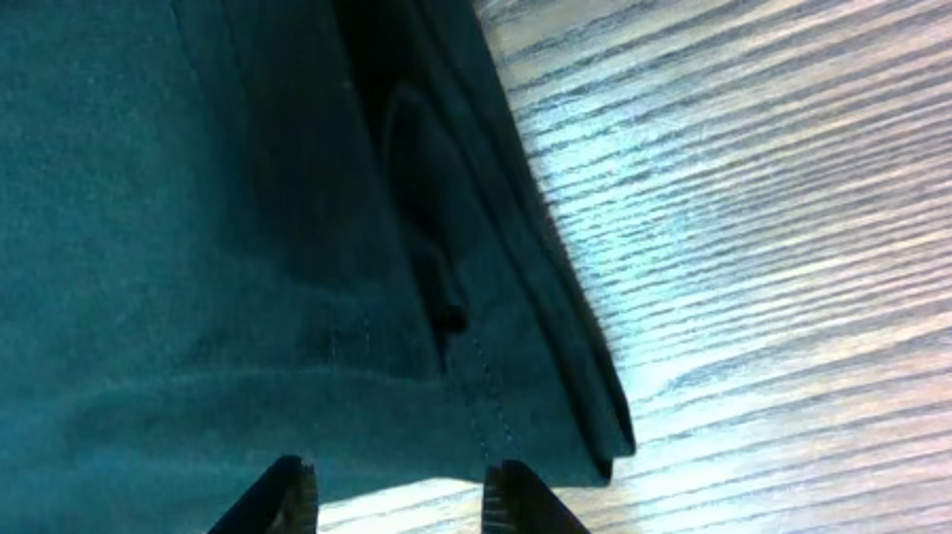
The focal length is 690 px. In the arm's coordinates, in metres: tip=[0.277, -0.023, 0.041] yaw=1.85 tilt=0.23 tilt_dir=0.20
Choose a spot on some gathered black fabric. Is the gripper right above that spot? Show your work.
Gathered black fabric: pixel (140, 246)
Where the gripper would land: (402, 285)
Error right in the picture ≈ -0.049 m
Error up in the picture ≈ 0.006 m
Picture right, in the arm's axes = (cos(yaw), sin(yaw)) = (cos(1.85), sin(1.85)) = (-0.276, 0.961)
Picture up, in the arm's axes = (-sin(yaw), cos(yaw)) = (-0.961, -0.276)
Move = error right × picture right + error up × picture up = -0.049 × (-0.276, 0.961) + 0.006 × (-0.961, -0.276) = (0.008, -0.049) m
Target = tip + move = (0.277, -0.023) + (0.008, -0.049) = (0.285, -0.072) m
Distance to move = √(0.008² + (-0.049)²) = 0.050 m
Lined up (within 0.02 m)? 0.050 ≥ 0.02, so no
